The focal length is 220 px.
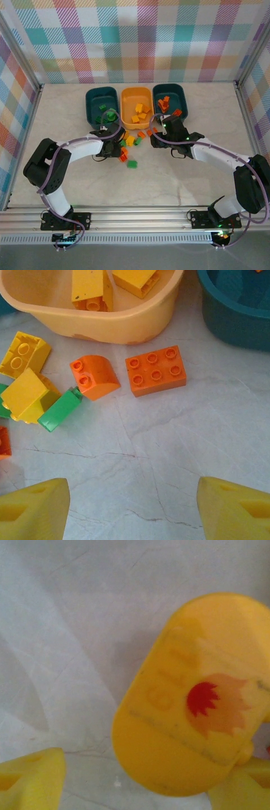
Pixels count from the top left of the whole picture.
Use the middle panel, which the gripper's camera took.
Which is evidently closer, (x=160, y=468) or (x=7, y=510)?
(x=7, y=510)

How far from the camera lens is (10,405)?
195 millimetres

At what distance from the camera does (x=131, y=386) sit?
19.1 cm

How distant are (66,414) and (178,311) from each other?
148 mm

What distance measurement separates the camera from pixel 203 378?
7.88 inches

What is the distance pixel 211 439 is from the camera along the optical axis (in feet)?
0.613

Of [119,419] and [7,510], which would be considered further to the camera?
[119,419]

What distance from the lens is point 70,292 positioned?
0.246m

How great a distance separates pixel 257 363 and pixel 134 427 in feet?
0.399

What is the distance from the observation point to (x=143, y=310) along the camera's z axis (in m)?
0.152

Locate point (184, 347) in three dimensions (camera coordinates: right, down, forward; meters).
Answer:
(0.047, -0.055, 0.211)

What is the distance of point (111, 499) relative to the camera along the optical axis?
0.190 meters

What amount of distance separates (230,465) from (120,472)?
0.301 ft

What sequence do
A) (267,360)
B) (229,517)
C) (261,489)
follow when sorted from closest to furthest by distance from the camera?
(229,517) → (261,489) → (267,360)

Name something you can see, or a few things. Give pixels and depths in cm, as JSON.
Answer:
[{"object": "table", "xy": [176, 455], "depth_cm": 18.9}, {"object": "orange brick", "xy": [156, 370], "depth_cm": 18.5}, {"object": "yellow tub", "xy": [120, 326], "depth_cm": 17.3}]

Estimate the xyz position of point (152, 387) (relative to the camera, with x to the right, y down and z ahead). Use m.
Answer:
(0.015, -0.015, 0.189)

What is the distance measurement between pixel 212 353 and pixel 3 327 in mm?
239

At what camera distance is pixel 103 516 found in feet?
0.616
